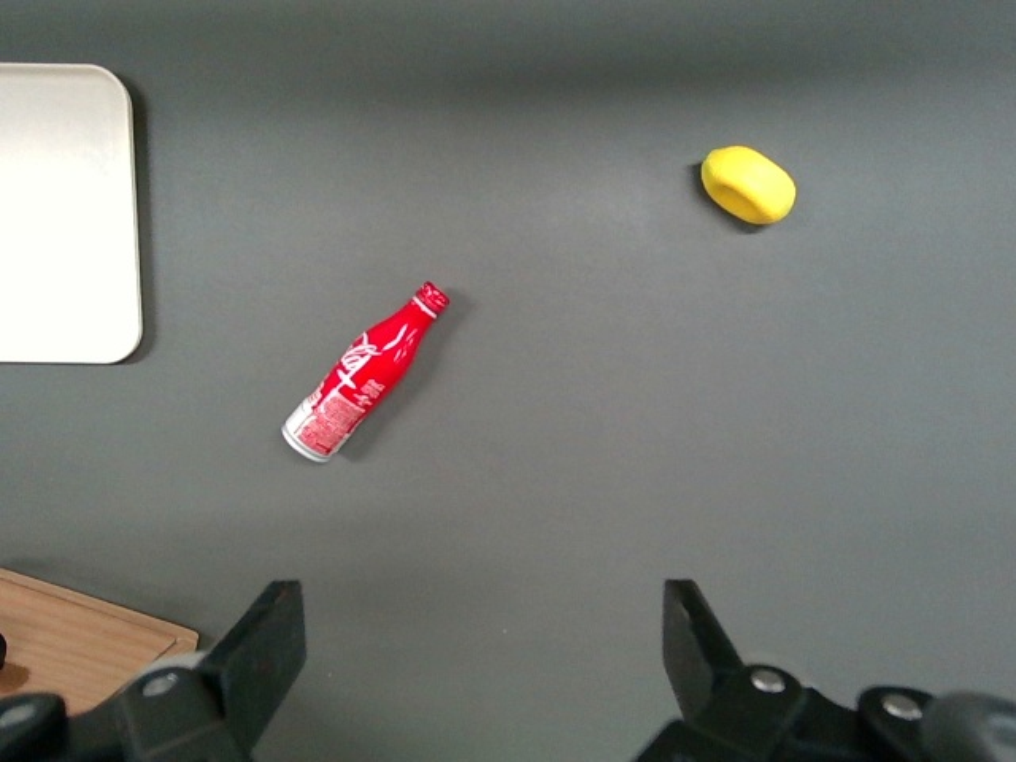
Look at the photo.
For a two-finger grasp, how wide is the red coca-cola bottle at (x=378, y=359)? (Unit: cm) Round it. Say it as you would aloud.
five centimetres
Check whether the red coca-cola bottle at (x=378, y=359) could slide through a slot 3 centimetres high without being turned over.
no
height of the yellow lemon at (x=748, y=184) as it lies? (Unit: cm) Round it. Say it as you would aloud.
five centimetres
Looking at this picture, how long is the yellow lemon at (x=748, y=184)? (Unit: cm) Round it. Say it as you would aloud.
nine centimetres
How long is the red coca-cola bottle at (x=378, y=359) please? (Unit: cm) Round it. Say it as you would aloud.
eighteen centimetres
